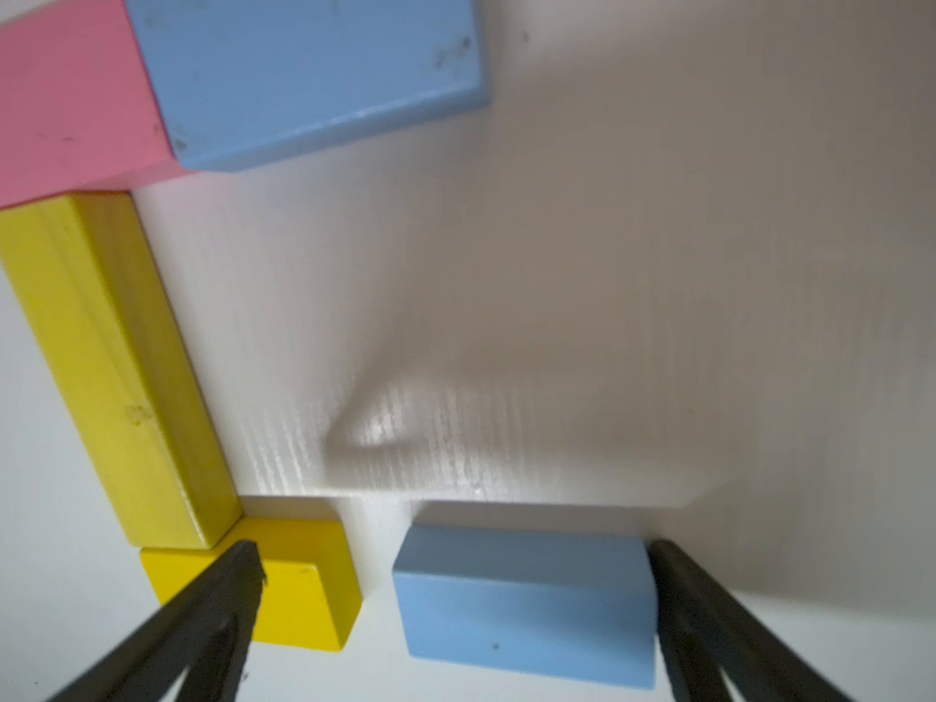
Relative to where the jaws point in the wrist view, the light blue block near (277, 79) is 9.6 cm up.
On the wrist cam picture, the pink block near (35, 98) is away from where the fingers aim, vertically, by 9.4 cm up.
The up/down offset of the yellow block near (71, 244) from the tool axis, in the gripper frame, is 6.8 cm up.
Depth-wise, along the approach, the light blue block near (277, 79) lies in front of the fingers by 1.7 cm.
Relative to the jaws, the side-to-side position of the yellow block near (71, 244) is 8.5 cm to the left.
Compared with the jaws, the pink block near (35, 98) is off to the left.
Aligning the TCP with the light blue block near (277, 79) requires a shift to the left.
